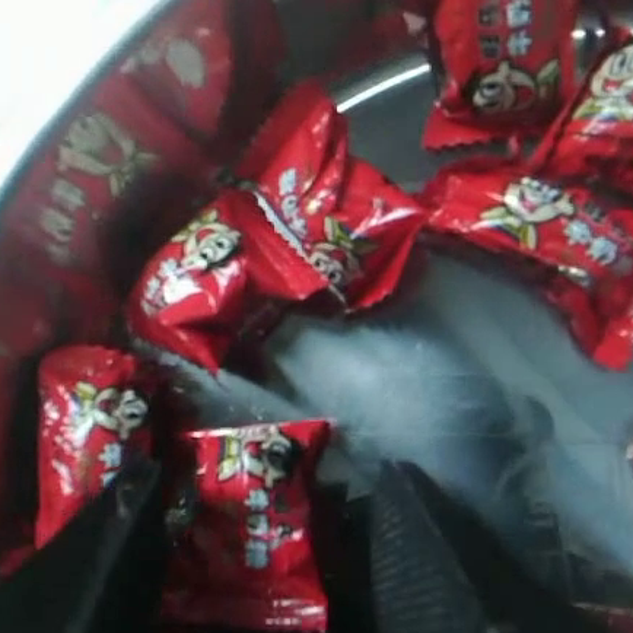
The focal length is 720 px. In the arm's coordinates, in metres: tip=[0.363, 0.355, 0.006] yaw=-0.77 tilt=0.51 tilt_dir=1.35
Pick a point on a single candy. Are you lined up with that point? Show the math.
Single candy: pixel (247, 544)
Going straight down, the gripper lands at: (273, 510)
Offset right in the picture ≈ -0.004 m
Offset up in the picture ≈ -0.006 m
Picture right, in the arm's axes = (cos(yaw), sin(yaw)) = (cos(-0.77), sin(-0.77)) = (0.718, -0.696)
Picture up, in the arm's axes = (-sin(yaw), cos(yaw)) = (0.696, 0.718)
Move = offset right · picture right + offset up · picture up = -0.004 · (0.718, -0.696) + (-0.006) · (0.696, 0.718) = (-0.007, -0.002) m
New position = tip + move = (0.363, 0.355) + (-0.007, -0.002) = (0.356, 0.353) m
Distance to move = √((-0.007)² + (-0.002)²) = 0.007 m
Lined up (within 0.02 m)? 0.007 < 0.02, so yes
